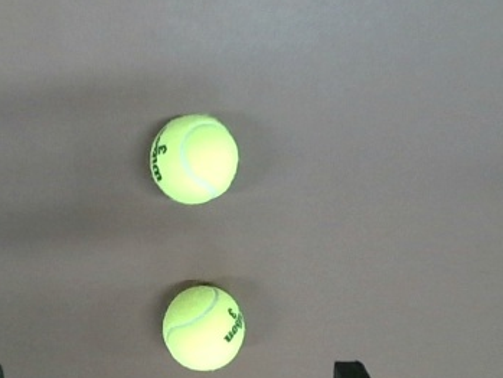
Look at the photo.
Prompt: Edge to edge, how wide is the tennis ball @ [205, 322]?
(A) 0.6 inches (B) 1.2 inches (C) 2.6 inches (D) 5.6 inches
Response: C

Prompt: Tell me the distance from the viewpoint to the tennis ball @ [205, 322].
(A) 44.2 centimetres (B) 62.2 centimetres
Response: A

